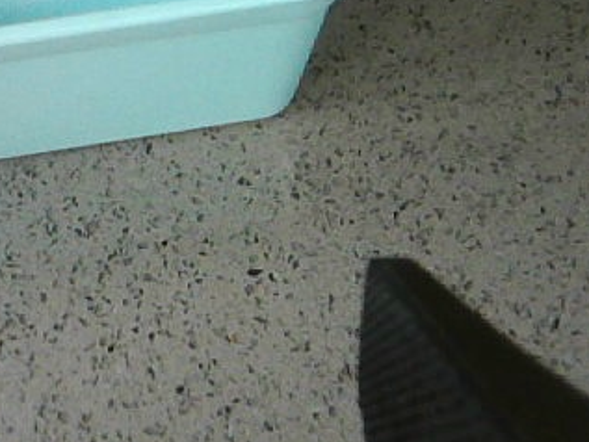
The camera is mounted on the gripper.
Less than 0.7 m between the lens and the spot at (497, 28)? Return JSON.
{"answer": true}

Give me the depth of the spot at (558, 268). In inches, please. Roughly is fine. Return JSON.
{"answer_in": 11}

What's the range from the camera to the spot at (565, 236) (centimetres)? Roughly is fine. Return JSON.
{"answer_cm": 28}

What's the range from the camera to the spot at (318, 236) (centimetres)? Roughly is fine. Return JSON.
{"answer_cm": 28}

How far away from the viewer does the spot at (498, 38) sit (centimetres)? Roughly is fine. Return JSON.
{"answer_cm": 30}

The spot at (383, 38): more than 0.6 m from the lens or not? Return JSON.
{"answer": false}

